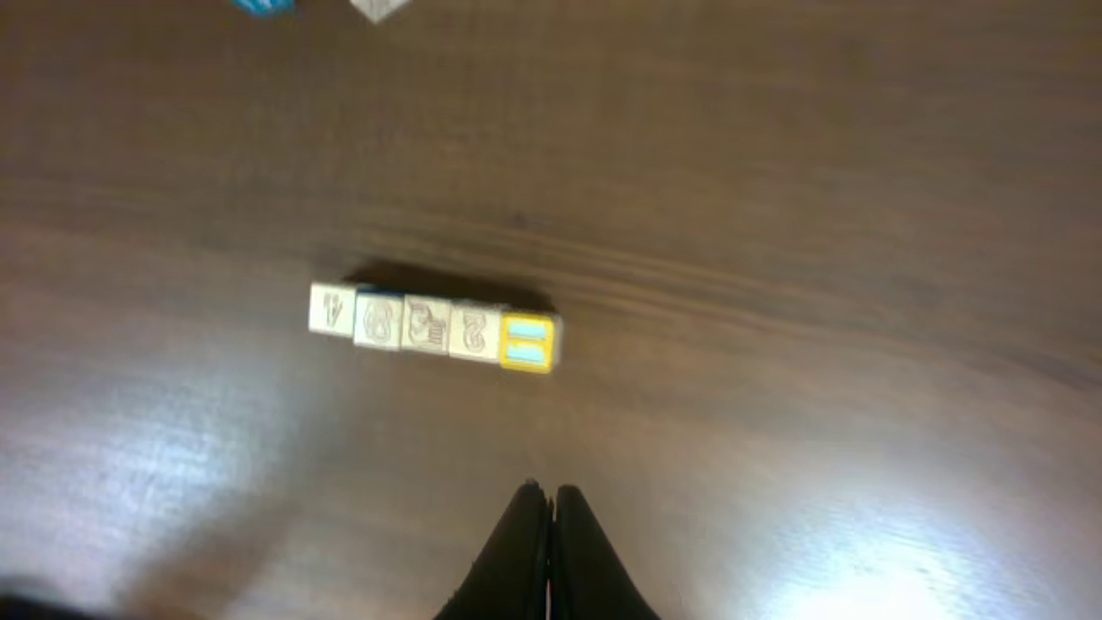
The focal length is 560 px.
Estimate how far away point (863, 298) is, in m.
0.31
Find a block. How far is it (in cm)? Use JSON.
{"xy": [426, 319], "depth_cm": 32.6}
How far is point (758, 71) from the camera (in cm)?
31.0
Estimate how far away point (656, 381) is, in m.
0.34
